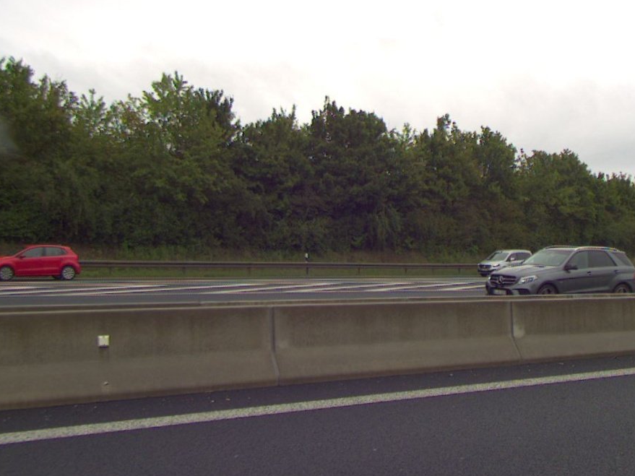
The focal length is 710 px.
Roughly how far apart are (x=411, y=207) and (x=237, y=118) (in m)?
15.1

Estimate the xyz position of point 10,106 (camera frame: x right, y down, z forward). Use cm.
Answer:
(-1632, -672, 3829)

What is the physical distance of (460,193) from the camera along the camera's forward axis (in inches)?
2301

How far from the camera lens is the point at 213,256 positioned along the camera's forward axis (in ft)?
126

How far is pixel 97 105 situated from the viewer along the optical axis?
140 ft

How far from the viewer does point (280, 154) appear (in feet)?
156

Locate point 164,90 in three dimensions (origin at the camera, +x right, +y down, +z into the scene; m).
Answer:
(-9.65, -8.94, 45.21)

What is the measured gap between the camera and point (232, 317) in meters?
7.55

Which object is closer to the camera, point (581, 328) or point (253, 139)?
point (581, 328)

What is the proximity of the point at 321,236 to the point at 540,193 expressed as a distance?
27296 millimetres

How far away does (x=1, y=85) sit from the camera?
4187 centimetres

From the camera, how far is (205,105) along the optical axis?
48055 mm

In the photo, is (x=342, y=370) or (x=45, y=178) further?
(x=45, y=178)

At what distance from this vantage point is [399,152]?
53.7 meters

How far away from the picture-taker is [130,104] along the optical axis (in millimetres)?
45783

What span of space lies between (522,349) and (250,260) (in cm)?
3110

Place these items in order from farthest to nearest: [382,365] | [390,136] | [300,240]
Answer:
[390,136] → [300,240] → [382,365]

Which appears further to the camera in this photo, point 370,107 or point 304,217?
point 370,107

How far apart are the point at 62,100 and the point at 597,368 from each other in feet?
131

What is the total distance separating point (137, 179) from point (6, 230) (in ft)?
25.9

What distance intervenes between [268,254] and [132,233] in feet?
28.3

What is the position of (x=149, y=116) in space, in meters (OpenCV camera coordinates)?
(-10.37, -7.20, 44.36)

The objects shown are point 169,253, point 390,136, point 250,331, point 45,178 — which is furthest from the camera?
point 390,136
